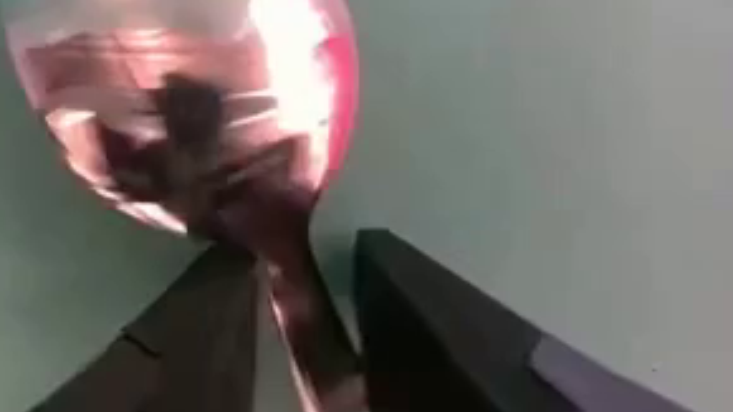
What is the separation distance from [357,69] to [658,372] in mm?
65

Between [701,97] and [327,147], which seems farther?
[701,97]

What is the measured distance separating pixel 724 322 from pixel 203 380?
3.48 inches

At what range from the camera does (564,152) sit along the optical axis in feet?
0.390

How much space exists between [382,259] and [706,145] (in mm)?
55

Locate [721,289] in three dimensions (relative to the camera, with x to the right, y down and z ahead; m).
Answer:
(0.050, 0.012, 0.128)

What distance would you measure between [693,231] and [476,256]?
0.105ft

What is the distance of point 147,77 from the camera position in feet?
0.294

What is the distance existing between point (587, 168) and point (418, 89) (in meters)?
0.027

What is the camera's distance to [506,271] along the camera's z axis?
0.120 m

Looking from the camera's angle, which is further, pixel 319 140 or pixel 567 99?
pixel 567 99

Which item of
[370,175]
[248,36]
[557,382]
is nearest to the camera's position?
[557,382]

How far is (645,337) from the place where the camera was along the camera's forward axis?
0.126m

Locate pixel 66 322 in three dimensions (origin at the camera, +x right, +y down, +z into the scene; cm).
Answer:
(-3.9, 1.5, 10.6)

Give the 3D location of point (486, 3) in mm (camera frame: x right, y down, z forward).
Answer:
(16, -27, 113)

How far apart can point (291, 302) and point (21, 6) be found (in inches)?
1.89

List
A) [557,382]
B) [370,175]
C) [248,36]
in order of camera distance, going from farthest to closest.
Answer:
[370,175], [248,36], [557,382]

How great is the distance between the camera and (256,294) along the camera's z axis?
99 mm

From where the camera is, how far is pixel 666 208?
12.4cm

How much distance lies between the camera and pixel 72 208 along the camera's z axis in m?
0.104

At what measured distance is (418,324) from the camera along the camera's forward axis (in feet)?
0.267

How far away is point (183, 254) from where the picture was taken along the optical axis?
108mm
